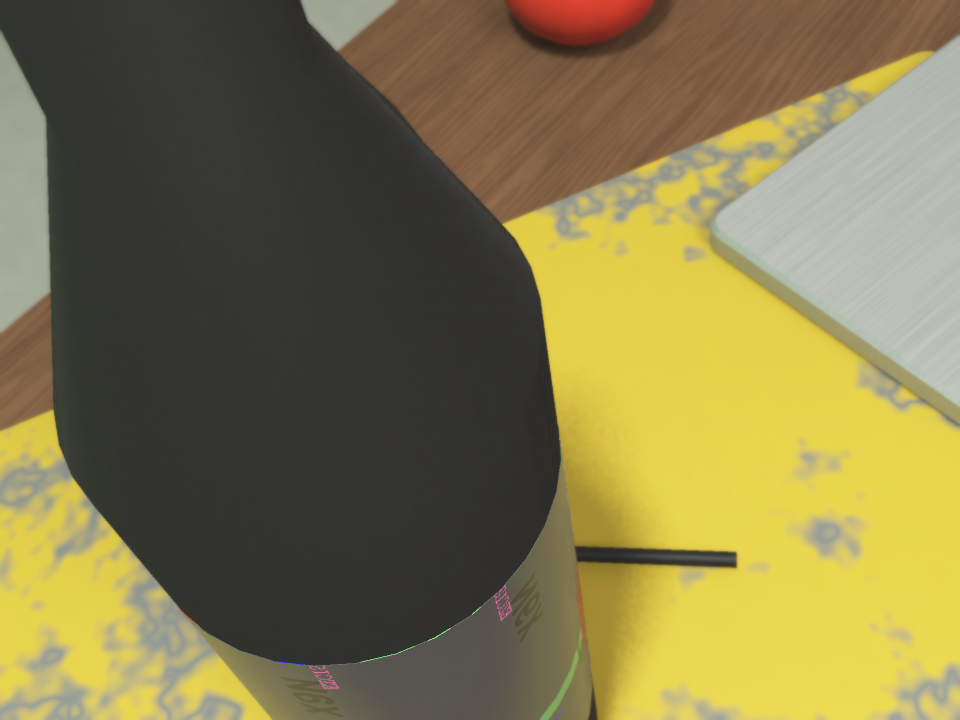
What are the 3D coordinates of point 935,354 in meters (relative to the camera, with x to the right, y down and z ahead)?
(0.149, -0.002, 0.357)

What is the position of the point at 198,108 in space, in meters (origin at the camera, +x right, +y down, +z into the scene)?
(-0.029, -0.026, 0.114)

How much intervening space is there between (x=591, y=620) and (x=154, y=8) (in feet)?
0.855

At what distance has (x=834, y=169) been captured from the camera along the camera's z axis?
412 mm

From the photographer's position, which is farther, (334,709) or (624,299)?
(624,299)

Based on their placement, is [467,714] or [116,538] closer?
[467,714]

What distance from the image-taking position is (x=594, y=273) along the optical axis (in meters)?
0.413

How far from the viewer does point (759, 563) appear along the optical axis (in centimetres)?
33.4

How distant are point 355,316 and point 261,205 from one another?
0.060 ft

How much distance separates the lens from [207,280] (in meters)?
0.124

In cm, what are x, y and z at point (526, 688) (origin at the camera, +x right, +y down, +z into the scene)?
(0.9, 6.4, 21.2)

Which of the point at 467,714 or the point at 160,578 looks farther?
the point at 467,714

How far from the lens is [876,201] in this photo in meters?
0.400

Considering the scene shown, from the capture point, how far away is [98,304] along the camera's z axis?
0.429 ft

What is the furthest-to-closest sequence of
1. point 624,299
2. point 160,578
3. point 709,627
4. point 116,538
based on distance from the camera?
point 624,299 → point 116,538 → point 709,627 → point 160,578

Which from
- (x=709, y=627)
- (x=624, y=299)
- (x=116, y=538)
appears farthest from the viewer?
(x=624, y=299)

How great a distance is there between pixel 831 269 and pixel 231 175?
0.304 metres

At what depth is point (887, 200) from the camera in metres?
0.399

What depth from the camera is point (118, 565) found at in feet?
1.194

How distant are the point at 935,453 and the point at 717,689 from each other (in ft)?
0.351

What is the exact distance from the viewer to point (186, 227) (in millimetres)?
121

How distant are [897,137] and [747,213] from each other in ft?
0.227

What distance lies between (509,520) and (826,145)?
0.304 meters
